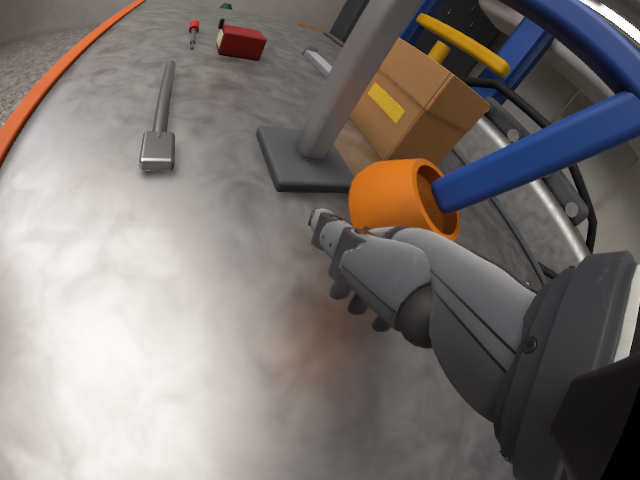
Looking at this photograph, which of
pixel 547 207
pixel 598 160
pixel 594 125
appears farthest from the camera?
pixel 598 160

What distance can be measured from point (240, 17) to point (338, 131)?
1026 mm

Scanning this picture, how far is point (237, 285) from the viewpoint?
20.1 centimetres

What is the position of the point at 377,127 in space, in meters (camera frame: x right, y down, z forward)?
(0.102, -0.199, 0.429)

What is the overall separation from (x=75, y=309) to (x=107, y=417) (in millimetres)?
80

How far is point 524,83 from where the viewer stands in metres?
2.380

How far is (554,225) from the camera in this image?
3.543 ft

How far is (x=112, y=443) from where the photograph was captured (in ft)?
0.305

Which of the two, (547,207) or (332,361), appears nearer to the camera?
(332,361)

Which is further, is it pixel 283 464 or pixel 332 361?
pixel 332 361

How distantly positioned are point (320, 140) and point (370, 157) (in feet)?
0.535

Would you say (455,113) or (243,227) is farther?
(455,113)

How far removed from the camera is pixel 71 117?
20.5cm

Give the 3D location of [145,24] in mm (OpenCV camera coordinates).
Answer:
(-504, -622, 457)

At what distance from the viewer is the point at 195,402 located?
0.137 meters

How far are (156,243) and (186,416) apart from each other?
13.5 cm

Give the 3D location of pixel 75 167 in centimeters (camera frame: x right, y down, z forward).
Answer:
(-25.1, -7.4, 18.0)

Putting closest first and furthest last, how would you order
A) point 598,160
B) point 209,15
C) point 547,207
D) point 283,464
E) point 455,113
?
point 283,464, point 455,113, point 209,15, point 547,207, point 598,160

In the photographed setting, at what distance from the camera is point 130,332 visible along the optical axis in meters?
0.142

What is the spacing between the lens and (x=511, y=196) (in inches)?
51.31

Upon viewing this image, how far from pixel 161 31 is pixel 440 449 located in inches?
37.91

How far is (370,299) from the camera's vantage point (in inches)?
3.79

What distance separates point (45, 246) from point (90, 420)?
14.2 cm
